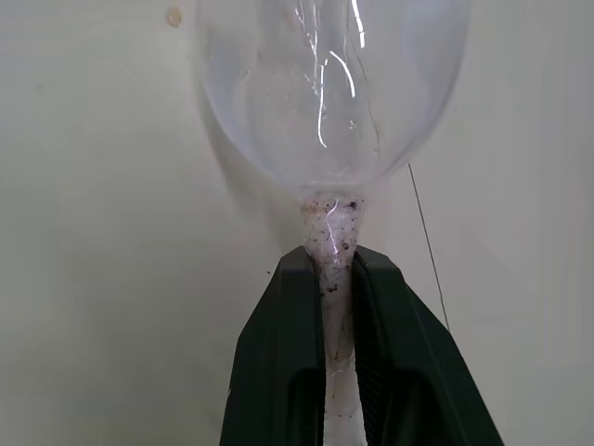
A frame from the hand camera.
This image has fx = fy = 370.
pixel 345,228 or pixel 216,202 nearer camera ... pixel 345,228
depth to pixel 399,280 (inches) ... 2.9
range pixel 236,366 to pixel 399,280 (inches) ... 1.4
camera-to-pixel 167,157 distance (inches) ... 4.6
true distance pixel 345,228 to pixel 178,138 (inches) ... 2.7
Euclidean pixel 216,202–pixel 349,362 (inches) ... 2.7
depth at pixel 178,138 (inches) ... 4.7
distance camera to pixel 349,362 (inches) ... 3.5
